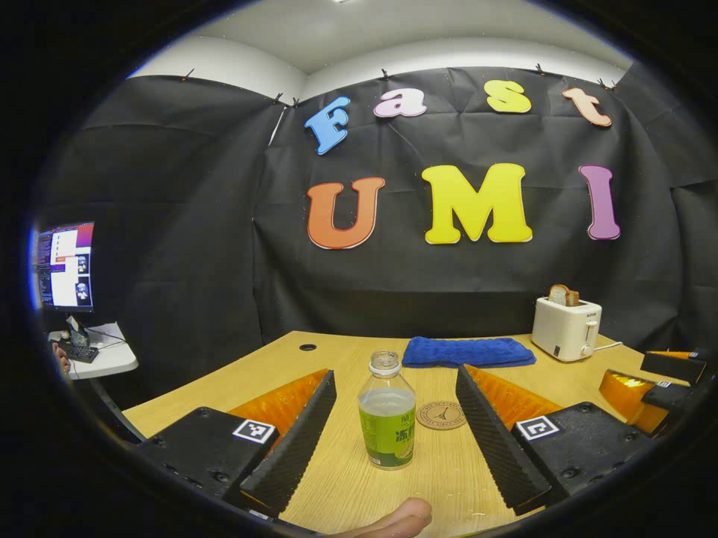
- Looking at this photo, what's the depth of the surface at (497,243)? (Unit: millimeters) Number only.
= 592
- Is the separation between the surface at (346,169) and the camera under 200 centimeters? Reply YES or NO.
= YES.
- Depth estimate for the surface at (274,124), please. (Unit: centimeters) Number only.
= 94.7
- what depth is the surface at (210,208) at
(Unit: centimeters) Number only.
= 75.4
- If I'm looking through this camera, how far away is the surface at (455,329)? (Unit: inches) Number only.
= 25.8
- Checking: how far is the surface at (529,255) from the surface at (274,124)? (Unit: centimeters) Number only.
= 127.7
